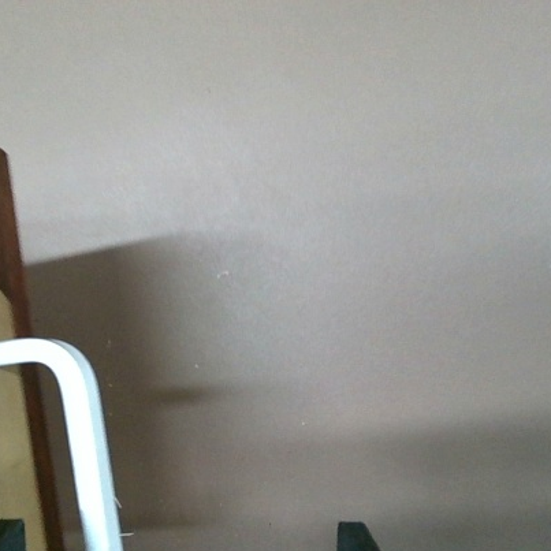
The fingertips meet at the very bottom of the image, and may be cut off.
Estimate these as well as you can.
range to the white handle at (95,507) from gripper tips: 0.028 m
